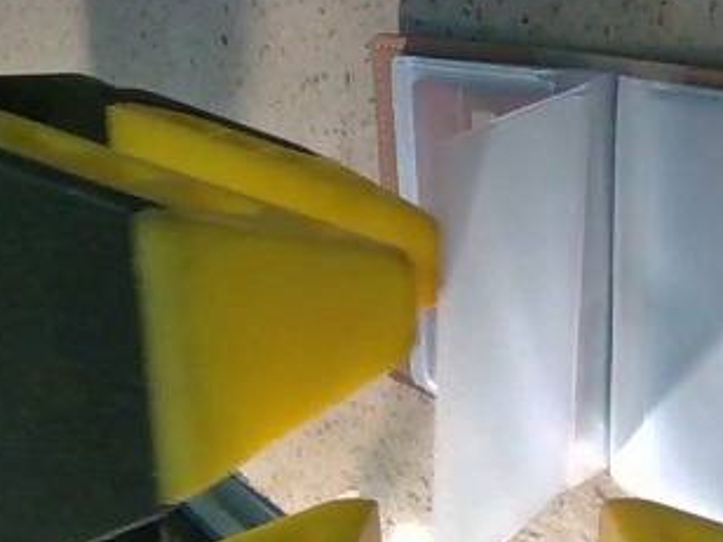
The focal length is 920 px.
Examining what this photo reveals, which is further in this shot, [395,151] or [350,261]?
[395,151]

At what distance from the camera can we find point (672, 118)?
6.87 inches

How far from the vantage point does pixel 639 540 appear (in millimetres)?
78

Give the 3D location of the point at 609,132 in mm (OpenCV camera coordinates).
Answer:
(53, -29, 189)

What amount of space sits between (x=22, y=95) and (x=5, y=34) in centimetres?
39.7

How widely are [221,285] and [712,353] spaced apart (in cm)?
11.4

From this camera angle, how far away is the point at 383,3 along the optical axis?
25.1 cm

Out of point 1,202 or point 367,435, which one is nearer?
point 1,202

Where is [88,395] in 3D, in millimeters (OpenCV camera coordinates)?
(-31, 14, 111)

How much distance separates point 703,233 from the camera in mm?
176

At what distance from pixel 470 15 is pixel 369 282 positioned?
4.90 inches

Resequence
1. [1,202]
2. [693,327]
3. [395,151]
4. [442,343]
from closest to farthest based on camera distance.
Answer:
[1,202] < [442,343] < [693,327] < [395,151]

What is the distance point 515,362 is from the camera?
184 mm

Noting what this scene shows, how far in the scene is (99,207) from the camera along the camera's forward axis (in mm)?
106

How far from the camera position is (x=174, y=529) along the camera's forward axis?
1.602 feet

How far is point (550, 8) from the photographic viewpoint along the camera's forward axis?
8.01 inches

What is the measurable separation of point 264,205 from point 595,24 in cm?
10.5

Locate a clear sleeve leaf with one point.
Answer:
[519,339]
